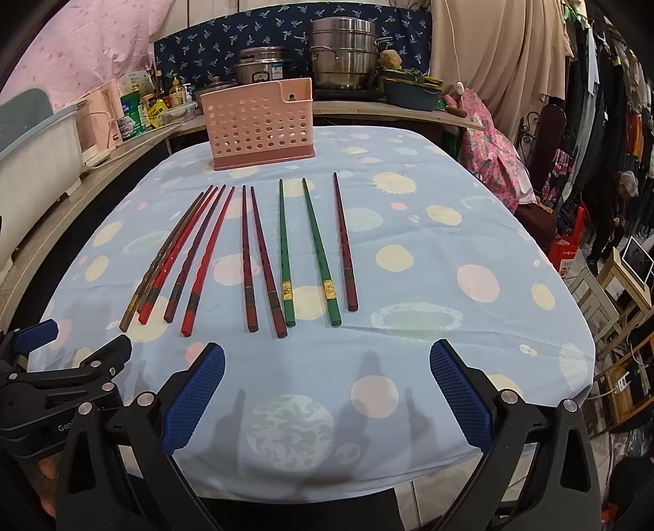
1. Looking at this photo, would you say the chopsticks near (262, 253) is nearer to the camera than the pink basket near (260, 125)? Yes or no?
Yes
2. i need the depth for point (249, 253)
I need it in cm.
23.6 centimeters
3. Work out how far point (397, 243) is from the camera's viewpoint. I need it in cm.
24.1 centimeters
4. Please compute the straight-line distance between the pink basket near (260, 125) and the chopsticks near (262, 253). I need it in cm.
25.8 centimeters
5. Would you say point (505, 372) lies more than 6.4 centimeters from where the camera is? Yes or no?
Yes
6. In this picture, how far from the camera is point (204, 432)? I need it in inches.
4.8 inches
